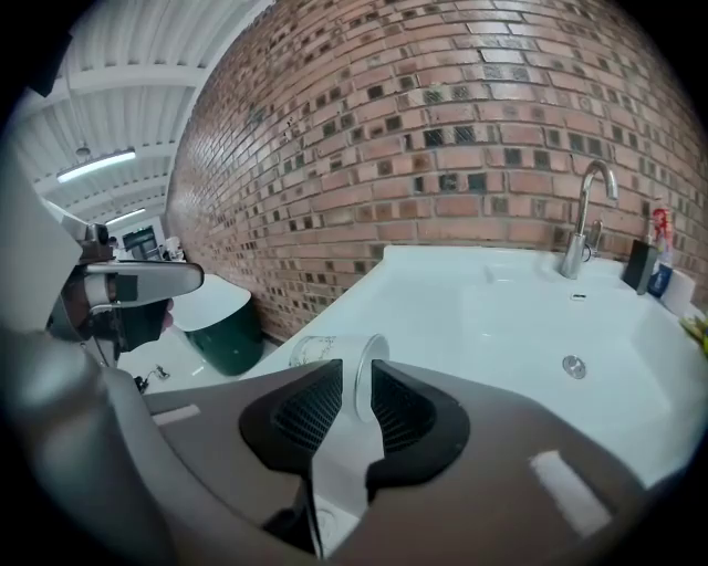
What's the camera's distance to the spot at <398, 240>? No need to be exact.

19 in

Is the spot at <301, 322> less than 20 in from the camera?

No

Compute the depth of the spot at <360, 133> in camera coordinates. No need to be exact.

16 in

Compute the depth of the spot at <264, 331> in camera coordinates. No need to be exact.

53 in

Tell me how far into the scene the spot at <262, 349> sits, measured from the camera. No need to be exact.

50 in

The spot at <395, 199> is how far from the camera? No need to be exact.

17 in

Camera-to-spot at <347, 150> range? No need to be exact.

17 in

how far away is the spot at <262, 349> from the spot at <398, 240>
No need to be exact.

56 in

